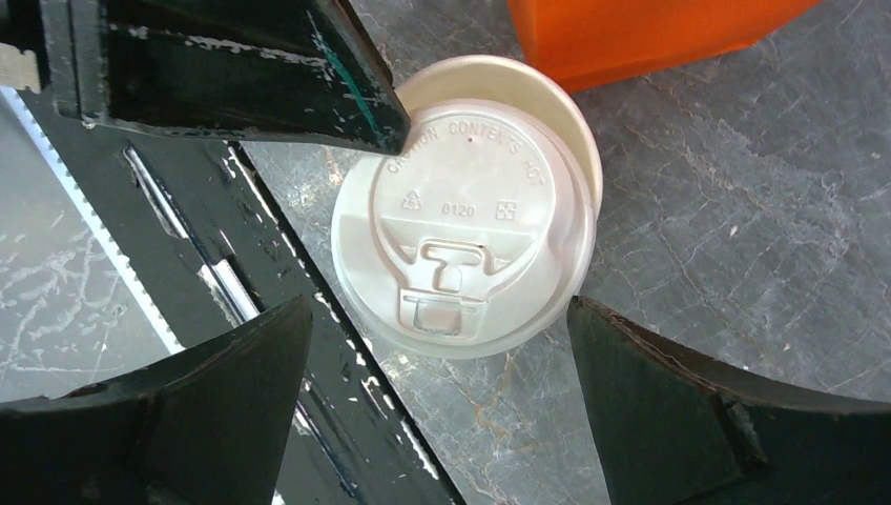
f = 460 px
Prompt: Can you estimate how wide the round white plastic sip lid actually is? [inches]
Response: 3.6

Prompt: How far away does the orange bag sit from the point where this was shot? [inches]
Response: 6.6

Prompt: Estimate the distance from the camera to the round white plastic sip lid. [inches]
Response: 5.9

